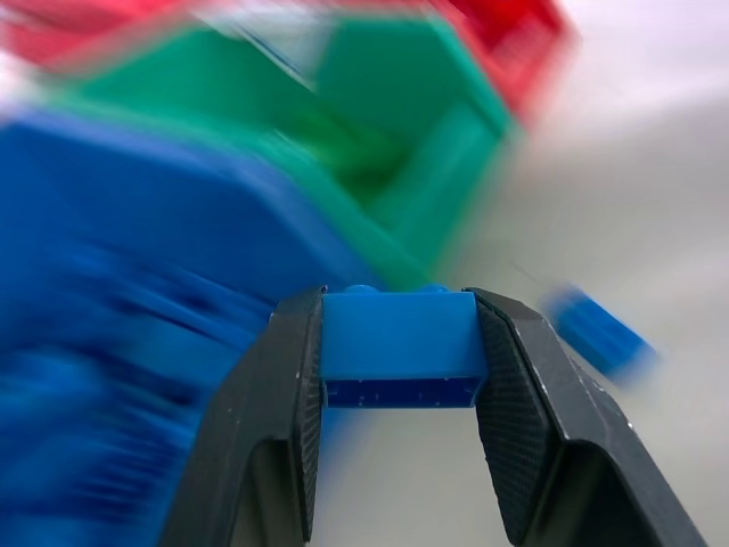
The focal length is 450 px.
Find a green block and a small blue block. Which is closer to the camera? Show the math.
Green block: pixel (391, 143), depth ≈ 23.2 cm
Small blue block: pixel (399, 350), depth ≈ 8.5 cm
Compare the depths: 8.5 < 23.2
Closer to the camera: small blue block
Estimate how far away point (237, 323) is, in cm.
16.4
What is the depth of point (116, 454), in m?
0.14
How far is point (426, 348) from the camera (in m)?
0.09
